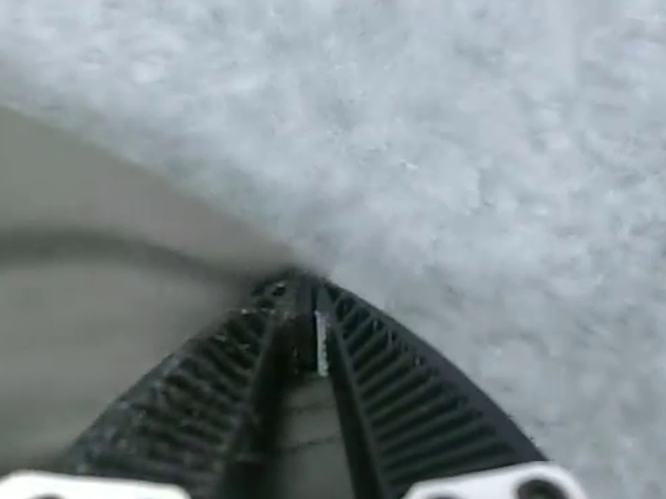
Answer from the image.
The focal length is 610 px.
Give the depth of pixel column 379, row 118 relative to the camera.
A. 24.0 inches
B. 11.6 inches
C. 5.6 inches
C.

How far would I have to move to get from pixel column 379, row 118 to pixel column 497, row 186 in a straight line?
1.3 inches

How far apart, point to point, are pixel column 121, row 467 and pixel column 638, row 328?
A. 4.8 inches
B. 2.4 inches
A.

